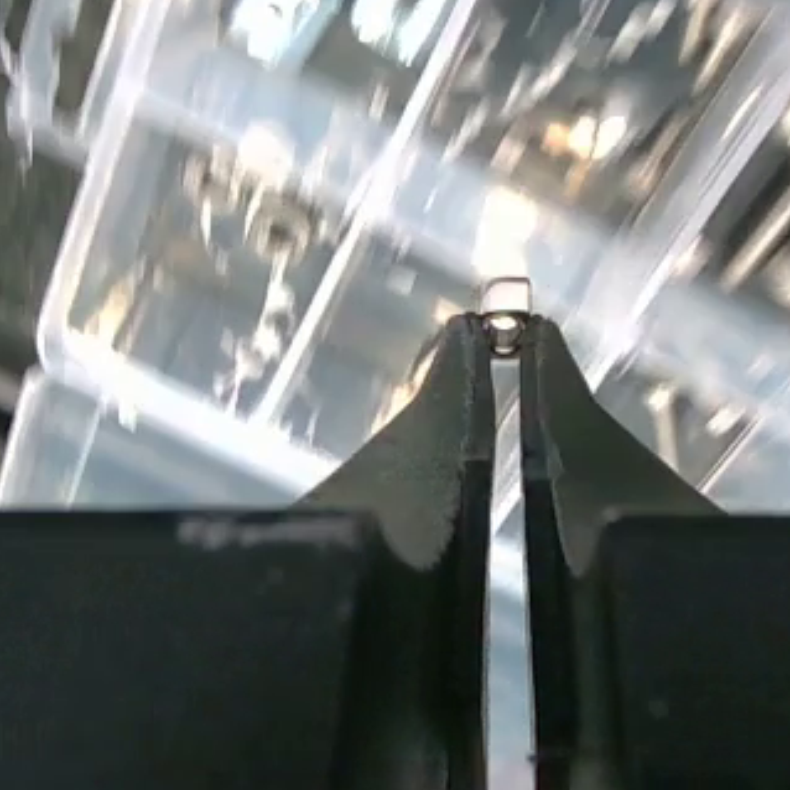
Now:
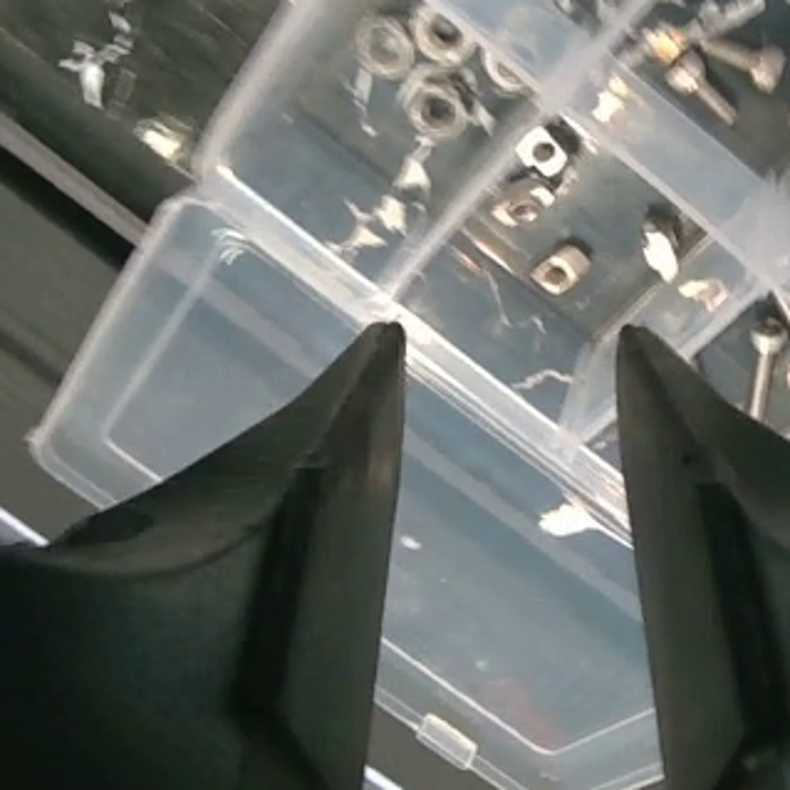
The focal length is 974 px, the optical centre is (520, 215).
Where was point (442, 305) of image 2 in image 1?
[331, 418]
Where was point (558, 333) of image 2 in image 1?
hidden
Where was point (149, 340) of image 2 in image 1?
hidden
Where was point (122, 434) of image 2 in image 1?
hidden
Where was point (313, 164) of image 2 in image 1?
[176, 309]
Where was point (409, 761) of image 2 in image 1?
out of view
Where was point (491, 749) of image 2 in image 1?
out of view
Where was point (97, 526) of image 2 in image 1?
on the gripper
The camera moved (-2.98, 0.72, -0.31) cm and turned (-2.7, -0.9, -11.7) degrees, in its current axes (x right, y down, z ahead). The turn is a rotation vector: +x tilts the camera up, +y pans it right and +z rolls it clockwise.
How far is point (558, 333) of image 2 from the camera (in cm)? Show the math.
Same point in image 1: hidden, so can't triangulate
Depth ≈ 24.2 cm
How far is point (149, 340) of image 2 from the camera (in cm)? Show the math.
Same point in image 1: hidden, so can't triangulate
Depth ≈ 25.7 cm
